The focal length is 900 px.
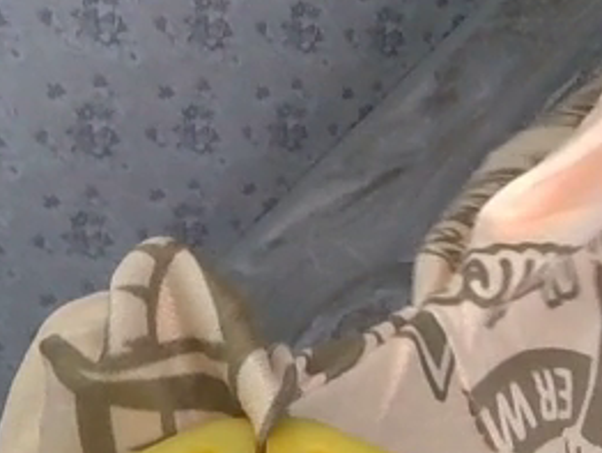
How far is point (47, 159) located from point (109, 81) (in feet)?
0.23

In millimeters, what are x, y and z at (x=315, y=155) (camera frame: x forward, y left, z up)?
(776, -12, 62)

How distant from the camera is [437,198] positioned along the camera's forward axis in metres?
0.68

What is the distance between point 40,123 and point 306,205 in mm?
229

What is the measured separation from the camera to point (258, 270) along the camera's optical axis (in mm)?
724

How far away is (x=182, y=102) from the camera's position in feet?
2.21

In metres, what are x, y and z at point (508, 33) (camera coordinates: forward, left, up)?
(0.738, -0.170, 0.159)

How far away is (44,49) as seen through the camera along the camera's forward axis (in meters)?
0.59

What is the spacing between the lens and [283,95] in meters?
0.72

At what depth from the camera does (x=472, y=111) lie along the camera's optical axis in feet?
2.34

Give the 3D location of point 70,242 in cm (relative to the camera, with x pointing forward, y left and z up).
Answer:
(68.0, 17.6, -1.1)

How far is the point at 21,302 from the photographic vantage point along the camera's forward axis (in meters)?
0.68

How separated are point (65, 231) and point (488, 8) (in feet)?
1.30

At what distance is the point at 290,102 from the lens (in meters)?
0.73

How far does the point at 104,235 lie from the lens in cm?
69.6

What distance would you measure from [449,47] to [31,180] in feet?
1.19
